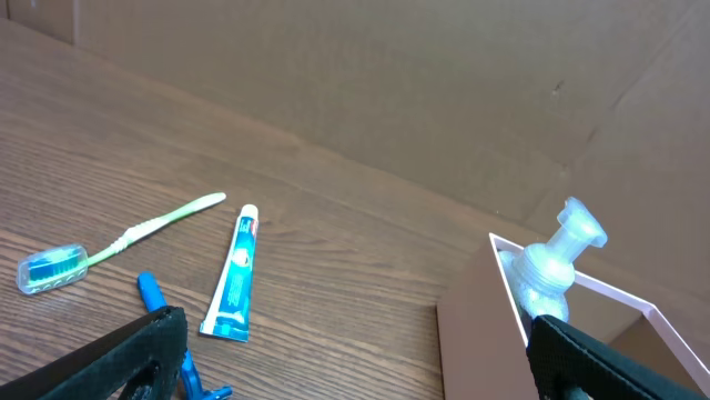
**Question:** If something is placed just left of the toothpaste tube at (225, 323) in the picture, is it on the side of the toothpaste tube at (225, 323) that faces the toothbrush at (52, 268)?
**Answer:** yes

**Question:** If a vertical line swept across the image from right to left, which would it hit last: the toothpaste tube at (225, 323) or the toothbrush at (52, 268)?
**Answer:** the toothbrush

